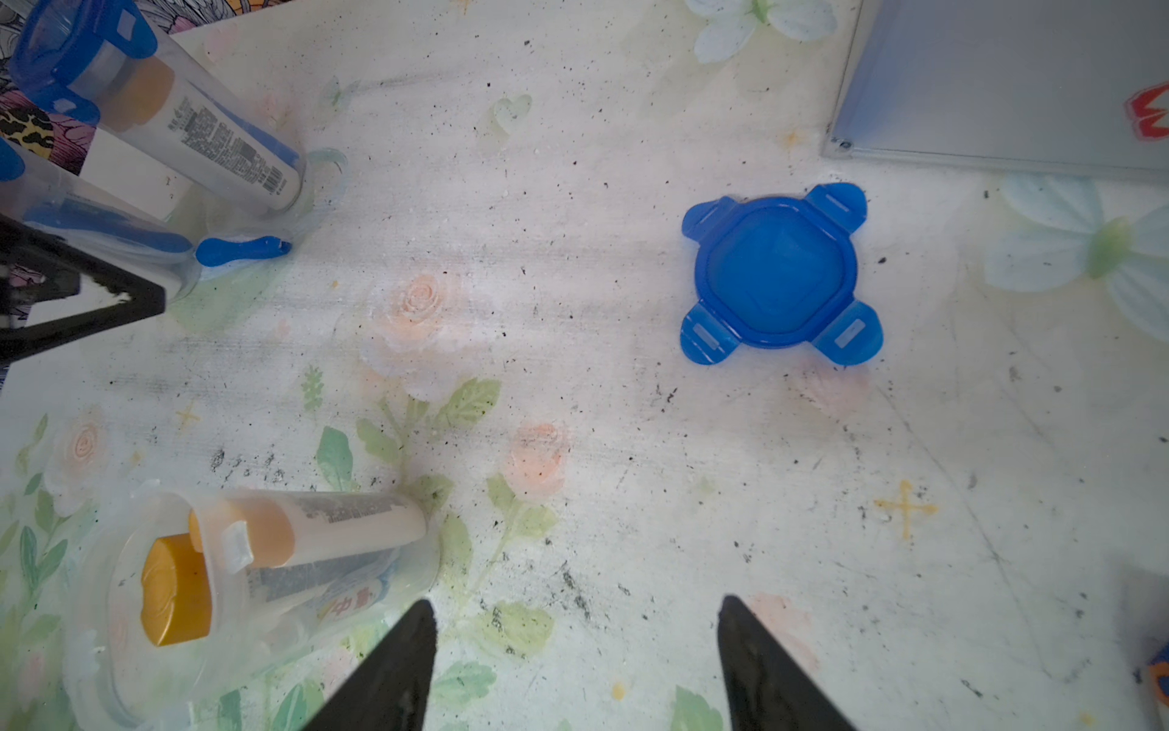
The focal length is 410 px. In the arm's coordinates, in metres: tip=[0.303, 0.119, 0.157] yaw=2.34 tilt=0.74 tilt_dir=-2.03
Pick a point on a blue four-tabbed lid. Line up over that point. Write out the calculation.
Blue four-tabbed lid: pixel (778, 271)
Where the gripper would land: (652, 537)
Error right in the picture ≈ 0.077 m
Error up in the picture ≈ 0.140 m
Picture right, in the arm's axes = (cos(yaw), sin(yaw)) = (cos(2.34), sin(2.34)) = (-0.696, 0.718)
Picture up, in the arm's axes = (-sin(yaw), cos(yaw)) = (-0.718, -0.696)
Move = error right · picture right + error up · picture up = 0.077 · (-0.696, 0.718) + 0.140 · (-0.718, -0.696) = (-0.154, -0.042) m
New position = tip + move = (0.303, 0.119) + (-0.154, -0.042) = (0.149, 0.077) m
Length of the move = √((-0.154)² + (-0.042)²) = 0.160 m
Lined up already (within 0.02 m)? 0.160 ≥ 0.02, so no
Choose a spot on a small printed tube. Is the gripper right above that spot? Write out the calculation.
Small printed tube: pixel (341, 592)
Where the gripper would land: (652, 537)
Error right in the picture ≈ -0.152 m
Error up in the picture ≈ -0.024 m
Picture right, in the arm's axes = (cos(yaw), sin(yaw)) = (cos(2.34), sin(2.34)) = (-0.696, 0.718)
Picture up, in the arm's axes = (-sin(yaw), cos(yaw)) = (-0.718, -0.696)
Move = error right · picture right + error up · picture up = -0.152 · (-0.696, 0.718) + (-0.024) · (-0.718, -0.696) = (0.123, -0.092) m
New position = tip + move = (0.303, 0.119) + (0.123, -0.092) = (0.426, 0.027) m
Length of the move = √(0.123² + (-0.092)²) = 0.154 m
Lined up (within 0.02 m)? 0.154 ≥ 0.02, so no
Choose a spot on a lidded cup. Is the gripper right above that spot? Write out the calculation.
Lidded cup: pixel (208, 132)
Where the gripper would land: (652, 537)
Error right in the picture ≈ -0.310 m
Error up in the picture ≈ 0.263 m
Picture right, in the arm's axes = (cos(yaw), sin(yaw)) = (cos(2.34), sin(2.34)) = (-0.696, 0.718)
Picture up, in the arm's axes = (-sin(yaw), cos(yaw)) = (-0.718, -0.696)
Move = error right · picture right + error up · picture up = -0.310 · (-0.696, 0.718) + 0.263 · (-0.718, -0.696) = (0.027, -0.406) m
New position = tip + move = (0.303, 0.119) + (0.027, -0.406) = (0.330, -0.287) m
Length of the move = √(0.027² + (-0.406)²) = 0.407 m
Lined up (within 0.02 m)? 0.407 ≥ 0.02, so no
